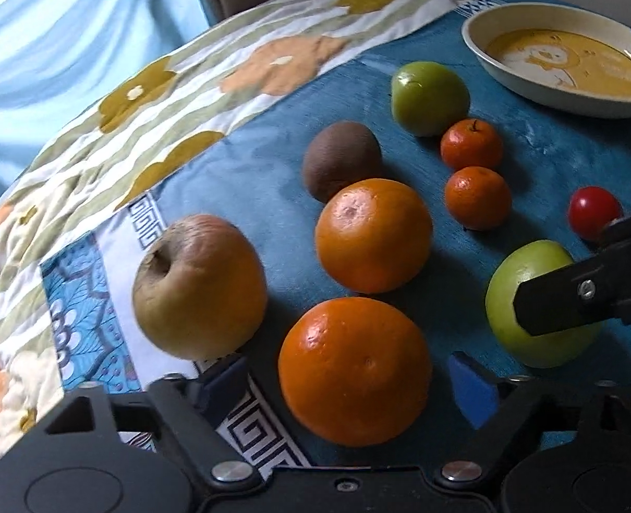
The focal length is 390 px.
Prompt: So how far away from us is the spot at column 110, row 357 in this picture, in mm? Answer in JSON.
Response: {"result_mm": 230}

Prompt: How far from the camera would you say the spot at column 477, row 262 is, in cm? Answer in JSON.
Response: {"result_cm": 19.7}

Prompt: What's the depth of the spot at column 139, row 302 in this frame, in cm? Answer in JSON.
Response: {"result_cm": 17.6}

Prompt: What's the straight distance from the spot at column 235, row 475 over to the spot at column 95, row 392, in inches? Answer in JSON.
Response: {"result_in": 2.0}

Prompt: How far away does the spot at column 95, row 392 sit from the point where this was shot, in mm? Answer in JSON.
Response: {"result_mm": 86}

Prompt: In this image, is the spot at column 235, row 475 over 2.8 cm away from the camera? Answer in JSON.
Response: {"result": true}

